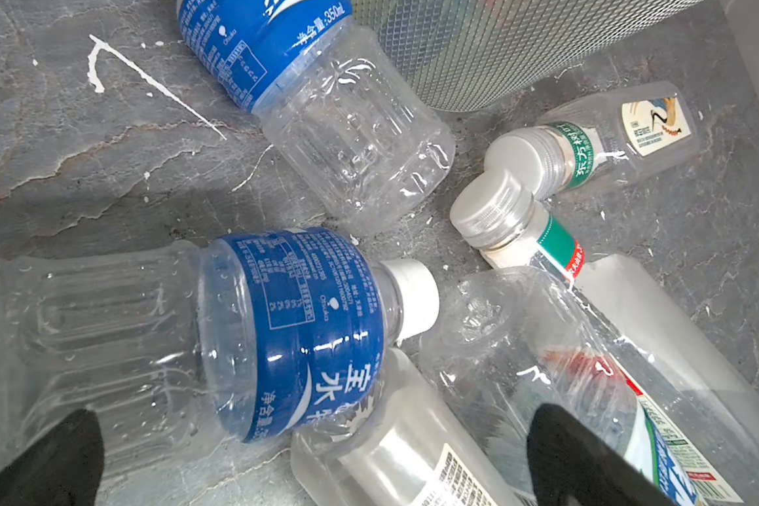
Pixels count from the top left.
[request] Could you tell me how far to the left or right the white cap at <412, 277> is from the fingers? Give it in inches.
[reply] right 1.6in
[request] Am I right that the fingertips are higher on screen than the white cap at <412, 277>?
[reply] no
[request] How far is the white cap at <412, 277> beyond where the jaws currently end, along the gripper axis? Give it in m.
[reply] 0.084m
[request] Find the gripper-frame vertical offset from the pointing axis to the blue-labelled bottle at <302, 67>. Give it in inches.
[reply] up 2.0in
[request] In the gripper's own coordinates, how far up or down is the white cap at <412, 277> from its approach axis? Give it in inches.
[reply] down 0.9in
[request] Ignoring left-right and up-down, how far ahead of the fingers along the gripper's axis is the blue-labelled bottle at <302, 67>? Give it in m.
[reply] 0.110m
